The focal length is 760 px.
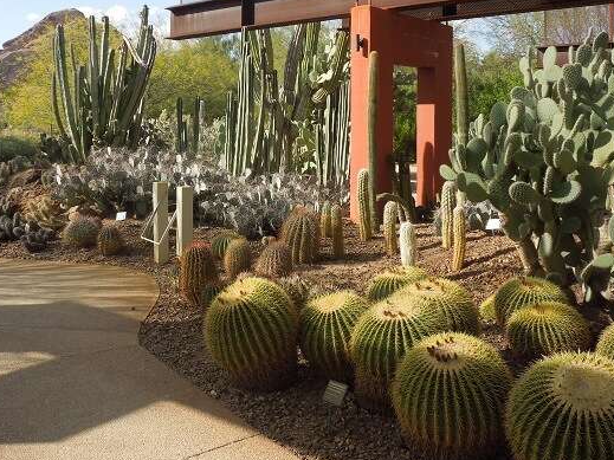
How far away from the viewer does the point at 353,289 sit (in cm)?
602

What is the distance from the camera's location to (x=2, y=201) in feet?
34.9

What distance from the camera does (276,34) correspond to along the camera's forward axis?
132ft

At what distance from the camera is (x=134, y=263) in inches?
311

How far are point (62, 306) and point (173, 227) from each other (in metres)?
2.74

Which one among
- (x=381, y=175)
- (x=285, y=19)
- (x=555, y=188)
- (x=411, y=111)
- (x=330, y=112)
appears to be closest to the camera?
(x=555, y=188)

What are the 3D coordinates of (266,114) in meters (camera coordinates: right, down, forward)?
(-0.63, -1.80, 11.74)

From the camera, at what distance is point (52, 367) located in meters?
4.67

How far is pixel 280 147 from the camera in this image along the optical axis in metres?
12.3

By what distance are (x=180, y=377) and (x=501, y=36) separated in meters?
32.3

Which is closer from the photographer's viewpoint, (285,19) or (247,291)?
(247,291)

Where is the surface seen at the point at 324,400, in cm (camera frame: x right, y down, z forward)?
(9, 90, 401)

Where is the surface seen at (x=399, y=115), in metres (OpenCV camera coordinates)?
(2.59, -3.23, 21.46)

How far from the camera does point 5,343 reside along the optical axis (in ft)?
16.7

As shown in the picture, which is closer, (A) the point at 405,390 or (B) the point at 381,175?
(A) the point at 405,390

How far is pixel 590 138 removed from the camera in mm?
5248

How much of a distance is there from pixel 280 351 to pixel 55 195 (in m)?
7.32

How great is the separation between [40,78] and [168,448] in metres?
33.0

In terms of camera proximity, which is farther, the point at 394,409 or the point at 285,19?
the point at 285,19

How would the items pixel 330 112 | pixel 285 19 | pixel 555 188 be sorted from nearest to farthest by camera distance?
1. pixel 555 188
2. pixel 285 19
3. pixel 330 112

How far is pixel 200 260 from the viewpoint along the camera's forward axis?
5874 mm

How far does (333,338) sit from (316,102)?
10631 millimetres

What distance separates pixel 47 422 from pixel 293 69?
10.6 meters
